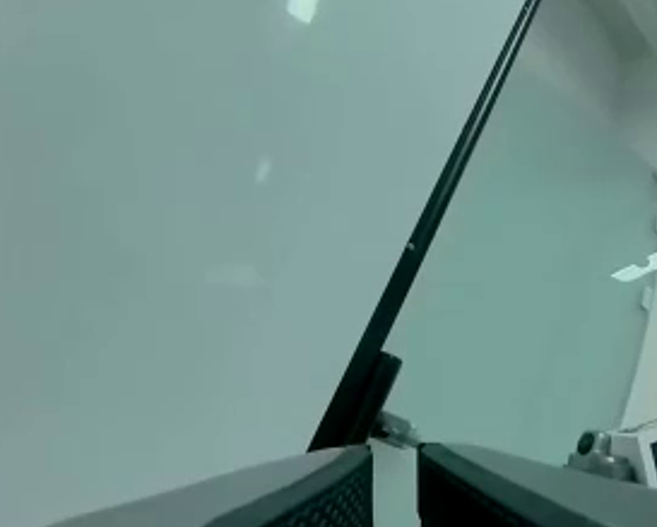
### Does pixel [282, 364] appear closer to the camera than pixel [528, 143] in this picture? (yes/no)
Yes.

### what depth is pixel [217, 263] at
257 mm.

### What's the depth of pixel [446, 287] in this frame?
953 mm.

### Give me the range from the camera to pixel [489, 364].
948 mm.

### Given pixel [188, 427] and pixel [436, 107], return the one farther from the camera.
Pixel [436, 107].

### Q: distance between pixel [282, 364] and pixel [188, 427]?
81 mm.

